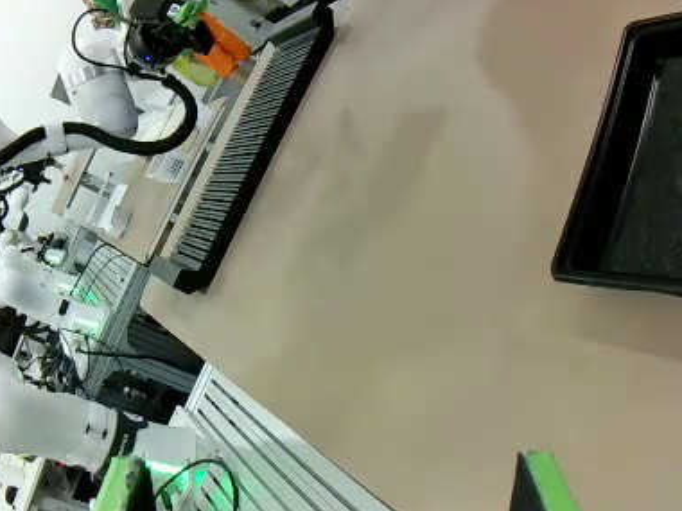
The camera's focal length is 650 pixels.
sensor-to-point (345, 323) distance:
575 mm
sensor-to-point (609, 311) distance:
351 mm
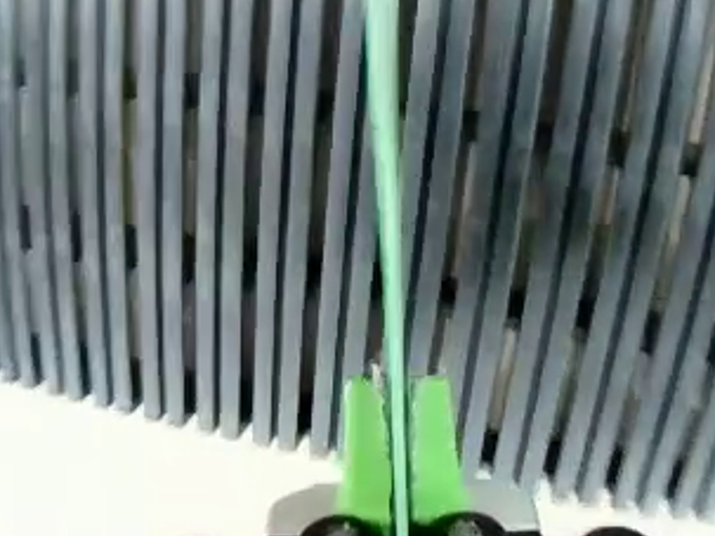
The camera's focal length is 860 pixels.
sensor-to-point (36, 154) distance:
204 mm
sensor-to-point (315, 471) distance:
243 mm
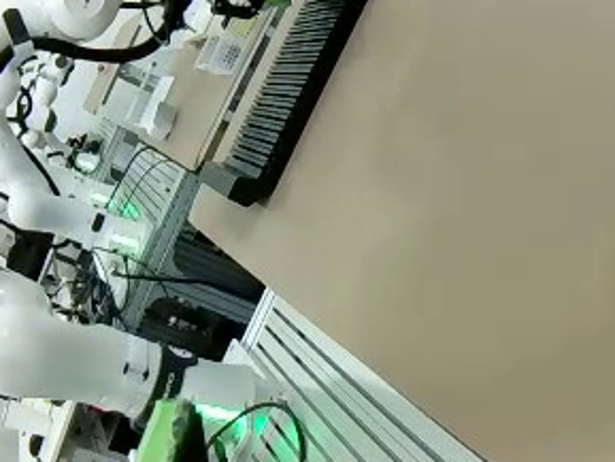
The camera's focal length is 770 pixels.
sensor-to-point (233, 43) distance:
2074 mm
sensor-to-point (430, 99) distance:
661 mm
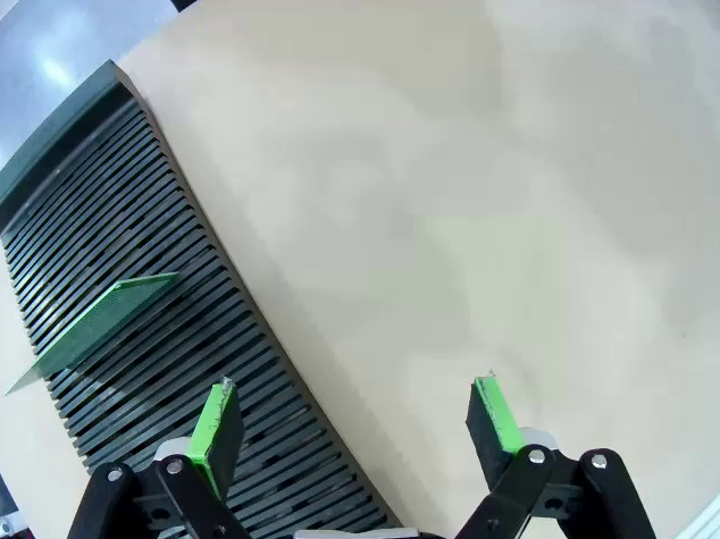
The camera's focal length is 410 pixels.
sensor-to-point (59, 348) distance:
192 mm
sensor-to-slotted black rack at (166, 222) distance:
243 mm
